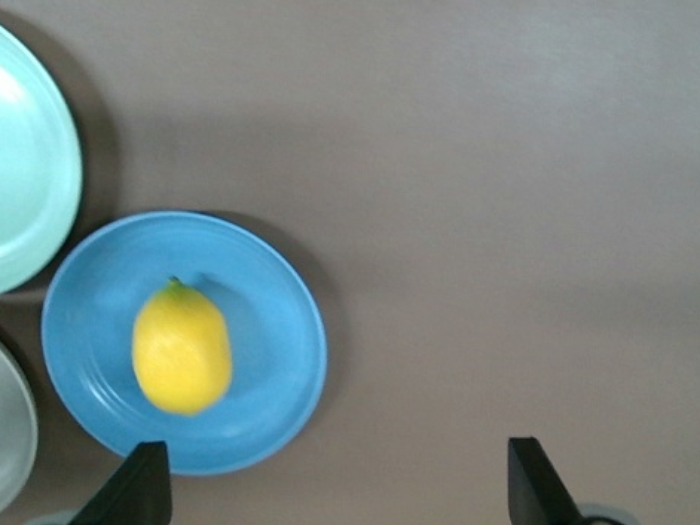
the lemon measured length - 8.5 cm
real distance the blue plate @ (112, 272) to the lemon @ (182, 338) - 8.5 cm
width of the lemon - 6.0 cm
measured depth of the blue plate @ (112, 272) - 40.0 cm
